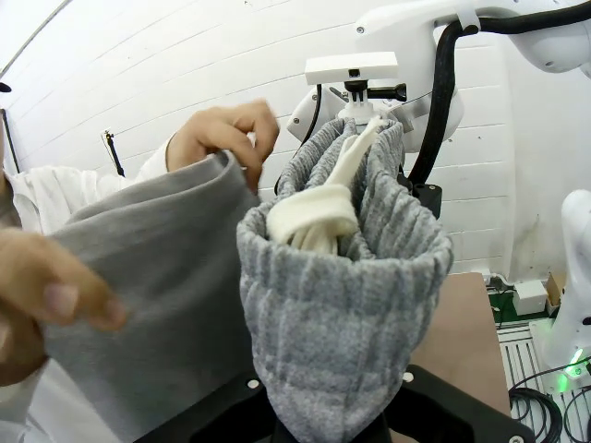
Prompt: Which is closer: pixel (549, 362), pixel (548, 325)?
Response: Pixel (549, 362) is closer.

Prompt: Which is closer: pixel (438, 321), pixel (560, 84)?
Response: Pixel (438, 321) is closer.

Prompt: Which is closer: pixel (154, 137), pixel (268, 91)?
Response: Pixel (268, 91) is closer.

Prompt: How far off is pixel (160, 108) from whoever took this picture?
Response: Approximately 1.89 m.

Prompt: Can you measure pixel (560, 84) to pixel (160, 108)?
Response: Around 2.26 m, point to point.

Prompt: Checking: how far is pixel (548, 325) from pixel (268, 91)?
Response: I get 1.63 m.

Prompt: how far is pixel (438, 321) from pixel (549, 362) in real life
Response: Approximately 0.32 m.

